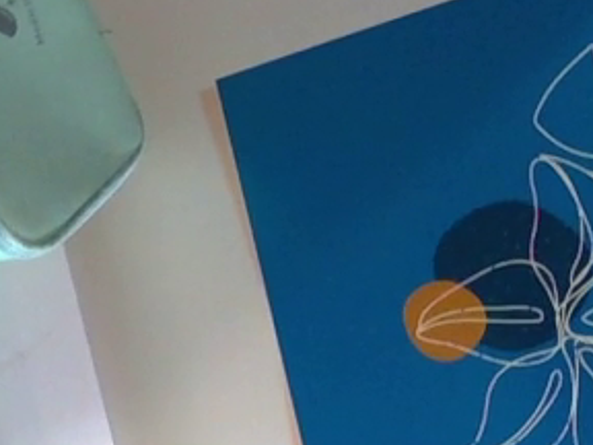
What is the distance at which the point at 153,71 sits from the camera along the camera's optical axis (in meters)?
0.683

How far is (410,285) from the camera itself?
2.075ft

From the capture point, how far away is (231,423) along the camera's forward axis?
0.673 meters

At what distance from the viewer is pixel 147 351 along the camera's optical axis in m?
0.692

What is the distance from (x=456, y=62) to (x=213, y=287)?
25.6 cm

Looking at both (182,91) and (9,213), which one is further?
(182,91)

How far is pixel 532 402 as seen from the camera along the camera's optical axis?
611mm

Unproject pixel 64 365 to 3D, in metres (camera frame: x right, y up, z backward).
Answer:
(-0.171, -0.105, -0.580)

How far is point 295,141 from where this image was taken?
25.70 inches

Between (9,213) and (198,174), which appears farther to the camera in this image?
(198,174)

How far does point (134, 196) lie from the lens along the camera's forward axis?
2.266 ft

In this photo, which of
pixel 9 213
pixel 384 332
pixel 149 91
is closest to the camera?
pixel 9 213

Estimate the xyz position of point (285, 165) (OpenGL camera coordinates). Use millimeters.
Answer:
(-10, 44, -656)

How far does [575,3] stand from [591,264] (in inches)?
7.16

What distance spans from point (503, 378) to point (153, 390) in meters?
0.290

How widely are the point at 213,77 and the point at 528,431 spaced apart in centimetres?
36.9

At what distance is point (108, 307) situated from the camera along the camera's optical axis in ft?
2.297

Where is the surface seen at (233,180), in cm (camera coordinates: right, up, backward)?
(-5.2, 3.4, -66.7)

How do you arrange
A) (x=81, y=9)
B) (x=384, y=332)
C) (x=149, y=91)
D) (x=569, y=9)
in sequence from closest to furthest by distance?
(x=81, y=9) → (x=569, y=9) → (x=384, y=332) → (x=149, y=91)

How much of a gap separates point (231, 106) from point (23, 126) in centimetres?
23.5

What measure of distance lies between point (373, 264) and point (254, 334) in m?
0.114

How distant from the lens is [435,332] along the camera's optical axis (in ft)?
2.061

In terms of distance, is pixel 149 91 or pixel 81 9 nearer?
pixel 81 9
